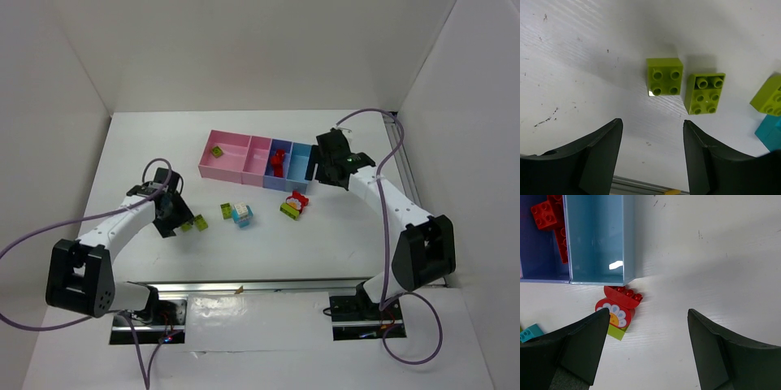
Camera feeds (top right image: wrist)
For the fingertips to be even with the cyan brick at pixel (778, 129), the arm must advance three centimetres.
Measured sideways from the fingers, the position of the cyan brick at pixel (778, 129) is sixteen centimetres to the right.
